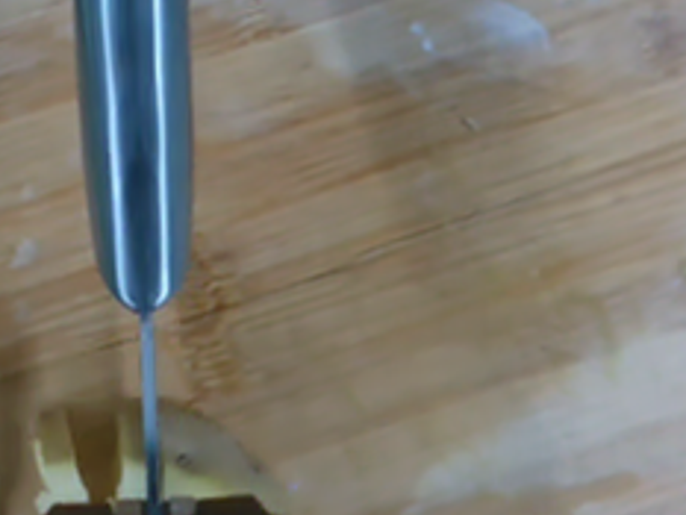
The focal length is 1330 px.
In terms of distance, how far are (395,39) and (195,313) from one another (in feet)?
0.29

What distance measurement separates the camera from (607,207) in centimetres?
29.0

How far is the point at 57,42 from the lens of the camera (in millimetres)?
266

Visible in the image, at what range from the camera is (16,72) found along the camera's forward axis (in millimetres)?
266

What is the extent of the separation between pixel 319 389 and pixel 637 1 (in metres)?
0.13

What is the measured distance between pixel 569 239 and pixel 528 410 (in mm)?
47

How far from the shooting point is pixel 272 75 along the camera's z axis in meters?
0.28

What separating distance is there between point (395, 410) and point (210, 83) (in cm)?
9.9

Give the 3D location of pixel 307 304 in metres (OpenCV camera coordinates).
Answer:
(-0.004, 0.012, 0.283)

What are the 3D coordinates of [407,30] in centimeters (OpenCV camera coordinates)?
(2.2, -6.1, 27.9)

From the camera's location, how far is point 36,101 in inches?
10.52

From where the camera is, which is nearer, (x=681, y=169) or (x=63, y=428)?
(x=63, y=428)

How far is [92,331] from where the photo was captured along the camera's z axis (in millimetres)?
275

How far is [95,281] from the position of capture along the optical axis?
27.4 centimetres

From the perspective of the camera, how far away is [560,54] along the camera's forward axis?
0.933ft

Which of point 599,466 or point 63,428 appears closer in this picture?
point 63,428

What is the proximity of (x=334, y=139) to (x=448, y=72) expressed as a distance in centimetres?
3.5

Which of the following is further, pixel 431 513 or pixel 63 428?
pixel 431 513

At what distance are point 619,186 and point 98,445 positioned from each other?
15.1cm

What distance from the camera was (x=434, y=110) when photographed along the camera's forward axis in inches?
11.09

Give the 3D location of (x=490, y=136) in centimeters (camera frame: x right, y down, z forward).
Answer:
(4.4, -3.3, 28.4)
